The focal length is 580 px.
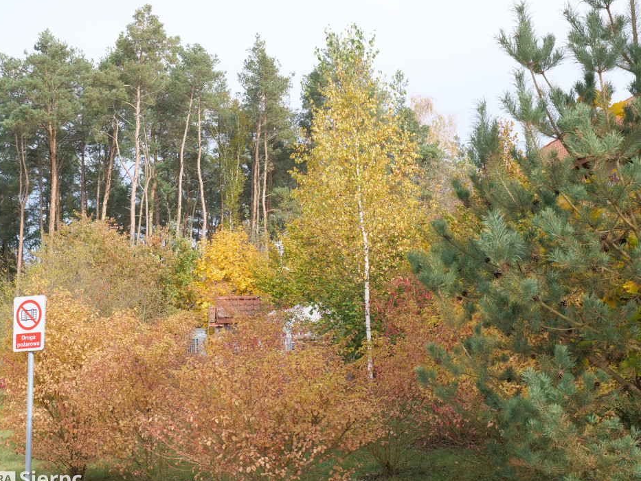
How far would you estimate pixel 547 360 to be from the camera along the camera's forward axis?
4790mm

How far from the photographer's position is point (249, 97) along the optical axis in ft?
123

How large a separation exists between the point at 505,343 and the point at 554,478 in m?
1.19

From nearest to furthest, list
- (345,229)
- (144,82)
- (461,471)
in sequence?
(461,471) → (345,229) → (144,82)

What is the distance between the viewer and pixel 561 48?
5.58m

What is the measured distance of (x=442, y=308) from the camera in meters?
5.26

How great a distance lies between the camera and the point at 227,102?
39.7 metres

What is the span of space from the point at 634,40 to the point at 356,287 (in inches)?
348

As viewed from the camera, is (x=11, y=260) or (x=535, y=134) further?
(x=11, y=260)

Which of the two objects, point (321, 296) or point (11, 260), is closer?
point (321, 296)

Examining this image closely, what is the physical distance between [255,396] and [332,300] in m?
7.51

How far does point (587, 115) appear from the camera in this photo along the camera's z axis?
14.9 ft

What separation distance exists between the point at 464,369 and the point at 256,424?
2.22 metres

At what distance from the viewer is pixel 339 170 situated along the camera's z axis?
43.8 feet

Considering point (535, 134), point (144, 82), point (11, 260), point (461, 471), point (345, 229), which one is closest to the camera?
point (535, 134)

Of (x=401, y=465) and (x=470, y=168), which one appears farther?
(x=401, y=465)

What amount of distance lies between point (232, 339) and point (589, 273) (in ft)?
14.1

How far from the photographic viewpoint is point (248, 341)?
283 inches

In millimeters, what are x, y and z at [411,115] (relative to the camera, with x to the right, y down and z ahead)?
(5069, -6976, 32427)

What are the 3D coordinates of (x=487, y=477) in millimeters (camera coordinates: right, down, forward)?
(2394, 3395, 8385)

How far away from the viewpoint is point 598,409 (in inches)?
185

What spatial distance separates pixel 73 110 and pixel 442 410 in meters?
31.5

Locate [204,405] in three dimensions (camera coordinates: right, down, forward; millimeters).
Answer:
(-1242, 1766, 6193)
